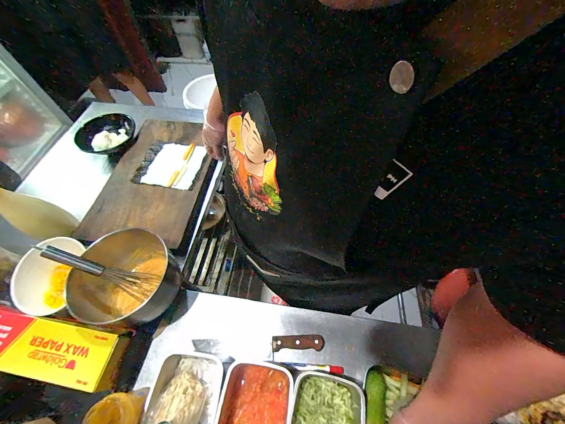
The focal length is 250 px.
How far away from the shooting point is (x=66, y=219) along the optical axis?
955mm

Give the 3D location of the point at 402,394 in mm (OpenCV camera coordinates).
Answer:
(240, 365, 493)

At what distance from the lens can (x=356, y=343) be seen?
565 millimetres

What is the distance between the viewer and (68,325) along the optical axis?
1.687 feet

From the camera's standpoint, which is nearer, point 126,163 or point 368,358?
point 368,358

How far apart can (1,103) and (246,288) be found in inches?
63.98

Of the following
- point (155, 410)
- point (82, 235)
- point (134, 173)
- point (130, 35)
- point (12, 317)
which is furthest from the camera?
point (130, 35)

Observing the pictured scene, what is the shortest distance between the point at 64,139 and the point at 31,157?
837 mm

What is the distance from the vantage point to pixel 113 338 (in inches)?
19.24

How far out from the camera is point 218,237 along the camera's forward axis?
1.350 meters

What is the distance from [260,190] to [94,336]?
49.9 centimetres

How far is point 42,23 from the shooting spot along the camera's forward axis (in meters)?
1.471

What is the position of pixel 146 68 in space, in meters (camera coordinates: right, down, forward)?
(-1.156, -1.218, 2.084)

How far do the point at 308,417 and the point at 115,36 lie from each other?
2506mm

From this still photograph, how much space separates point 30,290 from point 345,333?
2.440 ft

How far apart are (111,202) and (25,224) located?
31.2cm

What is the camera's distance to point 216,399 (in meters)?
0.520

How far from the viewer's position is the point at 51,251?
0.506 m

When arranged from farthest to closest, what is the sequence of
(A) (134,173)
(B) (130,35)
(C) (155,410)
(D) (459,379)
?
1. (B) (130,35)
2. (A) (134,173)
3. (C) (155,410)
4. (D) (459,379)

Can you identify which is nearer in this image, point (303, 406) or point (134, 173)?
point (303, 406)

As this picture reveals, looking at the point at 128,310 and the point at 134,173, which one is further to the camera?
the point at 134,173

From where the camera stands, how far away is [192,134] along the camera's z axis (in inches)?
35.25

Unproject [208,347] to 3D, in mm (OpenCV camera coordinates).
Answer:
(-167, 307, 556)
